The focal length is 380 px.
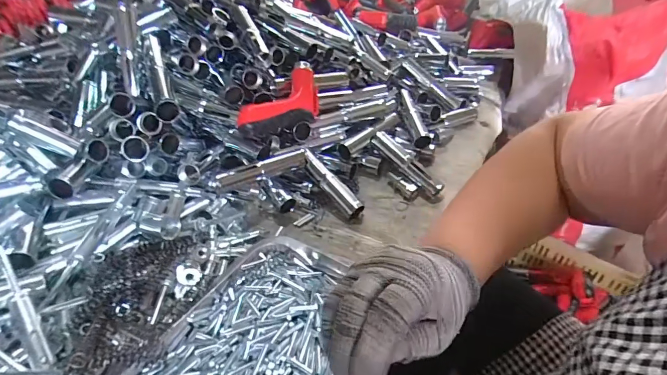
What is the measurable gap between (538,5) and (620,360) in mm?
633

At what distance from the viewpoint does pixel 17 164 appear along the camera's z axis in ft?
1.412

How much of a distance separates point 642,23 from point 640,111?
0.503m

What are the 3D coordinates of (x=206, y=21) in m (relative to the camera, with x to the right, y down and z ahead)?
(-0.195, -0.256, 0.581)

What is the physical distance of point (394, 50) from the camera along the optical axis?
2.475 ft

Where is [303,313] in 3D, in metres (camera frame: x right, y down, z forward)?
(-0.029, 0.123, 0.369)

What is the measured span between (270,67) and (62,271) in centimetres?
37.9

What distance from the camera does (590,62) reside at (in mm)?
642

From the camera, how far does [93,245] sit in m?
0.423

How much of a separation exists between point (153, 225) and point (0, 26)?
8.266 ft

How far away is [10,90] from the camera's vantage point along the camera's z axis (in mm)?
604

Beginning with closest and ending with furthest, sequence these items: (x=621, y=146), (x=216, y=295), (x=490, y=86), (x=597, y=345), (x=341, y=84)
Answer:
1. (x=597, y=345)
2. (x=621, y=146)
3. (x=216, y=295)
4. (x=341, y=84)
5. (x=490, y=86)

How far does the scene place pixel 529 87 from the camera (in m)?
0.744

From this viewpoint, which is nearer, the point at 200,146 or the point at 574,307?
the point at 200,146

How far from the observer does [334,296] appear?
0.244 metres

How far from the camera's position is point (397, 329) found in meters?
0.208

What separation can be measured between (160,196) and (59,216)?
113mm

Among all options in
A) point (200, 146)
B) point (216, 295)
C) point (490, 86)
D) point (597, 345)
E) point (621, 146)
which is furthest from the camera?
point (490, 86)

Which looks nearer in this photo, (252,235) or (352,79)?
(252,235)

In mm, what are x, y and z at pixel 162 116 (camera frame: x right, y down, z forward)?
(-212, -88, 466)

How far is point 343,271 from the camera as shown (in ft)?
1.330

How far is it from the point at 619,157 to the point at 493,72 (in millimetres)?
613
